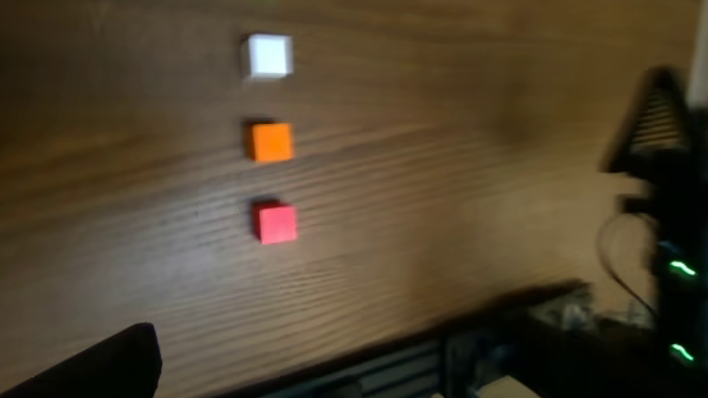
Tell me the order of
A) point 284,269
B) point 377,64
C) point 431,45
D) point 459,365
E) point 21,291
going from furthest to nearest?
point 459,365 > point 431,45 > point 377,64 > point 284,269 > point 21,291

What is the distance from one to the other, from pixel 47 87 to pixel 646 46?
2.335 ft

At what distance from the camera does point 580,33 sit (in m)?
0.51

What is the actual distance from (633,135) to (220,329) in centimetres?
34.4

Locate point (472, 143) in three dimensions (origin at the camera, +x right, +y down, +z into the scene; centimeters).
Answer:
(12.5, -5.8, 43.9)

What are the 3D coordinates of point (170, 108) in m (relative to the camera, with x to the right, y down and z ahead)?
(-0.130, -0.064, 0.293)

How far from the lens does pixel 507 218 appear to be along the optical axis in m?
0.48

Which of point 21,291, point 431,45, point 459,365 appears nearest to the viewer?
point 21,291

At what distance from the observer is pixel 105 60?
271mm

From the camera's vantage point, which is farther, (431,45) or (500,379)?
(500,379)

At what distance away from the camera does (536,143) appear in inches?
19.30

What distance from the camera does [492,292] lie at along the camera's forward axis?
479 millimetres

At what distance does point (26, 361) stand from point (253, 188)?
7.32 inches

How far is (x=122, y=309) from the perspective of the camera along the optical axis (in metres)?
0.29

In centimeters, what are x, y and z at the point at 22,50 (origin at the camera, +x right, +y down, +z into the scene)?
(-20.2, -9.0, 24.9)

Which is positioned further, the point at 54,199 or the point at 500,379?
the point at 500,379

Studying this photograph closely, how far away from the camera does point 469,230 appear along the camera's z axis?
17.72 inches

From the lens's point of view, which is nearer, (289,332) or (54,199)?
(54,199)

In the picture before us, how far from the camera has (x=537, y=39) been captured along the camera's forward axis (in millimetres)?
474

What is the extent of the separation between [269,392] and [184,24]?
29.5cm

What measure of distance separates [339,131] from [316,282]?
133 millimetres

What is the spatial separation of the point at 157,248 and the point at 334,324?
0.17m

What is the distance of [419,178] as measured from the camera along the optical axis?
40.9 centimetres
